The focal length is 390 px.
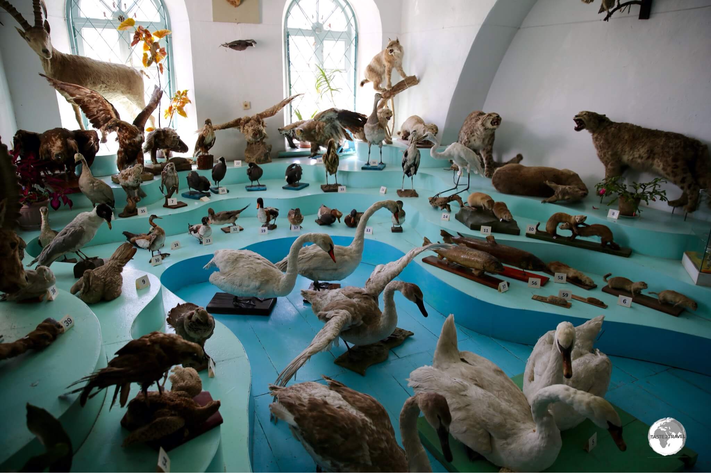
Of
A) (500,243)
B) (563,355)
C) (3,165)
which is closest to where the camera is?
(3,165)

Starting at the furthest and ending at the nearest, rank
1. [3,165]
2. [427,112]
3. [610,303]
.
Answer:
[427,112]
[610,303]
[3,165]

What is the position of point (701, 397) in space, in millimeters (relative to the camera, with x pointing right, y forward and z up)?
(2432, 2758, -1131)

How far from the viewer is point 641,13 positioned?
4199mm

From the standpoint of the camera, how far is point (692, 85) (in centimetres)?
391

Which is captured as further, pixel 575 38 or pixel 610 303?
pixel 575 38

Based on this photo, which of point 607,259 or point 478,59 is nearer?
point 607,259

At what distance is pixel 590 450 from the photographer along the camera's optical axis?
90.0 inches

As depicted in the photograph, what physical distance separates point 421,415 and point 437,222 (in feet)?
8.00

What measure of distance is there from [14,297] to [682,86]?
5.92 metres

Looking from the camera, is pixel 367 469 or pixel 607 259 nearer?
pixel 367 469

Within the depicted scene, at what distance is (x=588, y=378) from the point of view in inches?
90.2

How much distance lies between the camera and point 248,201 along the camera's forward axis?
5.54 m

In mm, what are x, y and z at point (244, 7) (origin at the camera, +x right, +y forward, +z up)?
(-1784, 6328, 3693)

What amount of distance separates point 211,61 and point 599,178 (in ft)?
19.6

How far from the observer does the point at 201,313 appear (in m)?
2.28

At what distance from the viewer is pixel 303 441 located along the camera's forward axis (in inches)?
75.8

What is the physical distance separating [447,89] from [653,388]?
5074mm

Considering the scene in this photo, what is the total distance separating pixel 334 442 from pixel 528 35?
598 centimetres

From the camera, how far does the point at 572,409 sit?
2.18 m

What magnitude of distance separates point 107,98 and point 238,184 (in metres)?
2.18

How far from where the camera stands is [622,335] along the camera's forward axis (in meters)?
3.08

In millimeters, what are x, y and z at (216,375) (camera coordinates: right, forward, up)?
(-855, 2418, -855)
